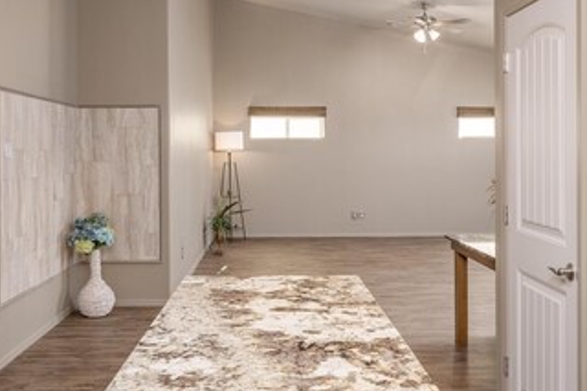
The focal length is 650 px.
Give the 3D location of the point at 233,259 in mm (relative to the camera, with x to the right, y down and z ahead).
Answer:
(-767, 812, 8379)

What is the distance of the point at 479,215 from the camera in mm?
10640

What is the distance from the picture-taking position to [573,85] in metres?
2.49

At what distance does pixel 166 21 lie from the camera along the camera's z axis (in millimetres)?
5681

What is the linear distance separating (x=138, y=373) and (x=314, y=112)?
29.7 ft

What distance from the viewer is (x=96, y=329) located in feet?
16.7

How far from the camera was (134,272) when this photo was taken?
5818mm

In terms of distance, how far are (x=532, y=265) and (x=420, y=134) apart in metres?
7.81

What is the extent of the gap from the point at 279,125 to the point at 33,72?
19.5 ft

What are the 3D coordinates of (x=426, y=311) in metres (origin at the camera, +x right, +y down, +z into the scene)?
(1.16, 1.00, 5.77)

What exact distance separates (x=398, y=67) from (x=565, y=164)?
814cm

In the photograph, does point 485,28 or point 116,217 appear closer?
point 116,217

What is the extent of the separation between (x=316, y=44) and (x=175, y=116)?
4716mm

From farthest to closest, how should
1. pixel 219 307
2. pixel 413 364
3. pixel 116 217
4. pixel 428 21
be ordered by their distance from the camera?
pixel 428 21 → pixel 116 217 → pixel 219 307 → pixel 413 364

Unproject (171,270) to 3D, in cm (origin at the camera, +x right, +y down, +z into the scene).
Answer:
(-111, 68, 593)

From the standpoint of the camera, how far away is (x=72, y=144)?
5.62m

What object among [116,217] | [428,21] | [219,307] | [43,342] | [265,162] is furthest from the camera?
[265,162]

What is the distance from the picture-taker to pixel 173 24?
5953mm

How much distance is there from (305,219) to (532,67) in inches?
303

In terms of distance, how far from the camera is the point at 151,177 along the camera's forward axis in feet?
19.1

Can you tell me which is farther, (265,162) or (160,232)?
(265,162)

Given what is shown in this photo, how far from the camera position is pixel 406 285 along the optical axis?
685 cm

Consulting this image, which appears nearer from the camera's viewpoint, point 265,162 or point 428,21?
point 428,21
